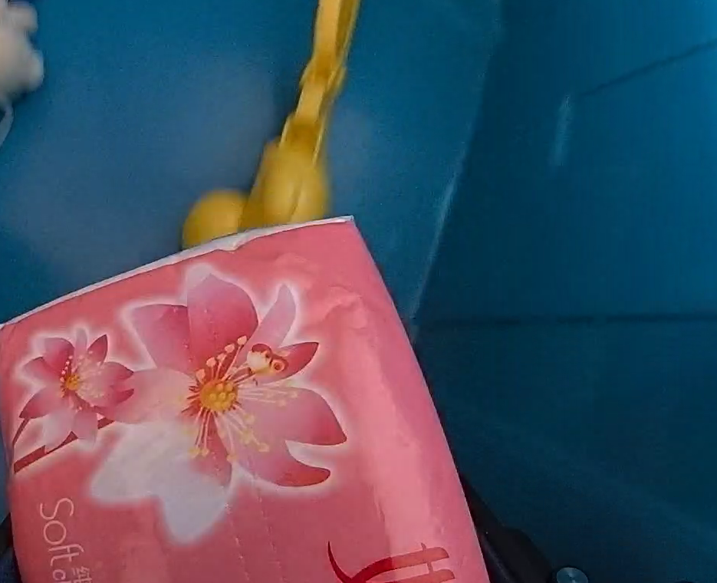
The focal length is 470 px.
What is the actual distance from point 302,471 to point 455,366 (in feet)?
0.387

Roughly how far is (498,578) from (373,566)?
0.089ft

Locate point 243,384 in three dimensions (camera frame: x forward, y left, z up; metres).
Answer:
(0.081, 0.020, -0.017)

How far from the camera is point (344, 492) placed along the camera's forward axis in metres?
0.073

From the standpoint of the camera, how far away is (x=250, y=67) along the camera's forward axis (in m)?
0.181

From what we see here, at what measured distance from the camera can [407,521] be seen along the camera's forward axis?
72 millimetres

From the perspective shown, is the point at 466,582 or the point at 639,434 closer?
the point at 466,582

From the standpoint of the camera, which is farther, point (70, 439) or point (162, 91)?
point (162, 91)

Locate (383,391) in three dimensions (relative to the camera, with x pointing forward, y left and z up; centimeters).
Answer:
(8.1, -0.5, -1.7)

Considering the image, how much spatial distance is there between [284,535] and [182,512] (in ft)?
0.060

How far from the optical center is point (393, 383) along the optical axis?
0.083m

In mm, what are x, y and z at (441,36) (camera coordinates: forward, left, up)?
(223, -50, 134)

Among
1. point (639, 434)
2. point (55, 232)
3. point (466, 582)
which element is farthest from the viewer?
point (55, 232)

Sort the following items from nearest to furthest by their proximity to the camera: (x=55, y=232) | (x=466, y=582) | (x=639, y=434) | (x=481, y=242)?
1. (x=466, y=582)
2. (x=639, y=434)
3. (x=55, y=232)
4. (x=481, y=242)

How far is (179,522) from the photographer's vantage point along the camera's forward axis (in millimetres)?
70

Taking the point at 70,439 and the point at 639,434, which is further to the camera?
the point at 639,434

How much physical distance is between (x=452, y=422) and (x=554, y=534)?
0.209 ft

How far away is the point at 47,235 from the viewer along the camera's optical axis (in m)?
0.146

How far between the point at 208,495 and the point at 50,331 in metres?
0.049

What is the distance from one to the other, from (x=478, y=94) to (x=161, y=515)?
0.766 feet

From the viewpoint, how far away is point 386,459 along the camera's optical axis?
76 mm

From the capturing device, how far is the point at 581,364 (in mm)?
136

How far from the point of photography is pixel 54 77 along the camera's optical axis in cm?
15.1
